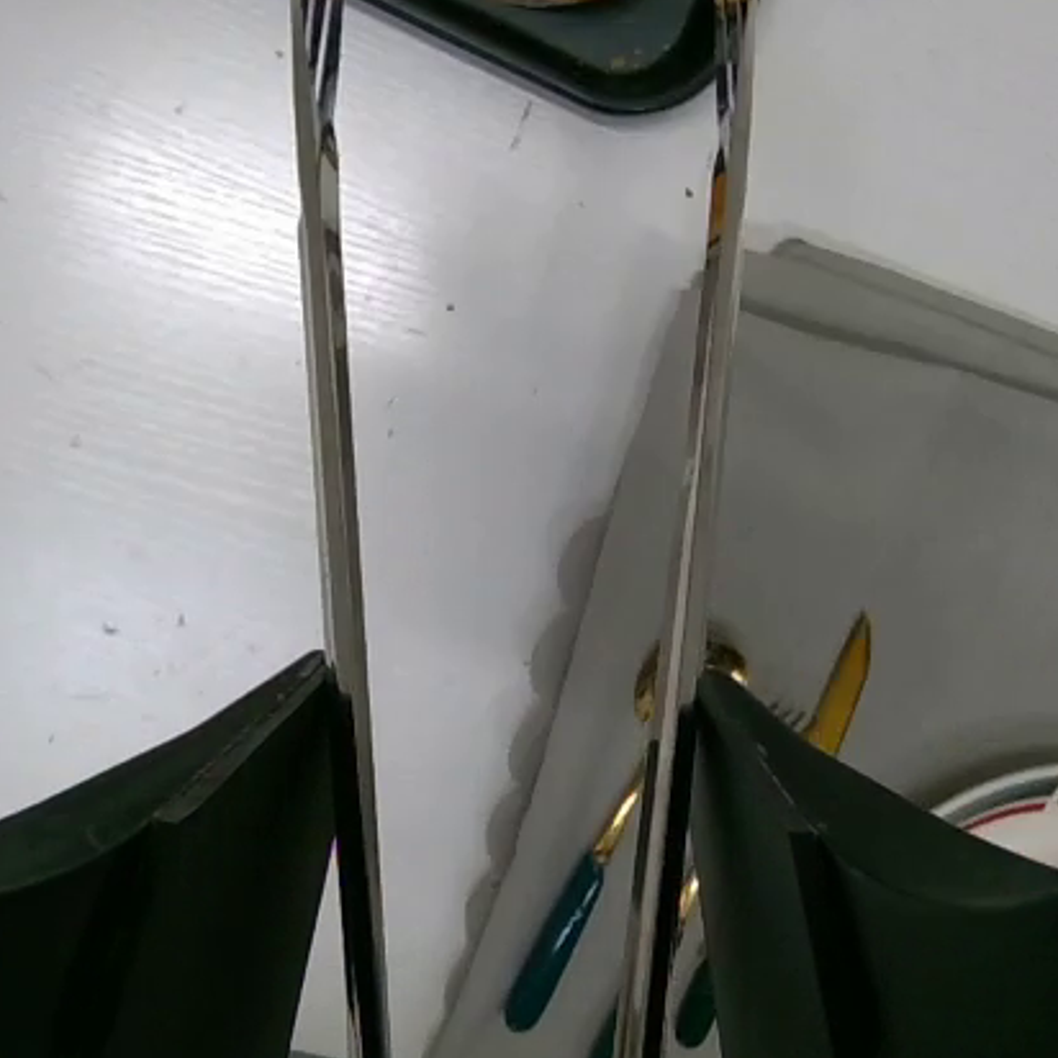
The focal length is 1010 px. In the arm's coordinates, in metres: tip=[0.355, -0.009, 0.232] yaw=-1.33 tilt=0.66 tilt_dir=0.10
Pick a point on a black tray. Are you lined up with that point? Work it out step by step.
Black tray: pixel (630, 55)
Where the gripper would land, going straight down: (471, 476)
Gap right in the picture ~ 0.053 m
Gap up in the picture ~ 0.139 m
Picture right, in the arm's axes = (cos(yaw), sin(yaw)) = (cos(-1.33), sin(-1.33)) = (0.238, -0.971)
Picture up, in the arm's axes = (-sin(yaw), cos(yaw)) = (0.971, 0.238)
Move = gap right * picture right + gap up * picture up = 0.053 * (0.238, -0.971) + 0.139 * (0.971, 0.238) = (0.148, -0.018) m
New position = tip + move = (0.355, -0.009) + (0.148, -0.018) = (0.503, -0.027) m
Distance to move = sqrt(0.148**2 + (-0.018)**2) = 0.149 m
Lined up (within 0.02 m)? 0.149 >= 0.02, so no
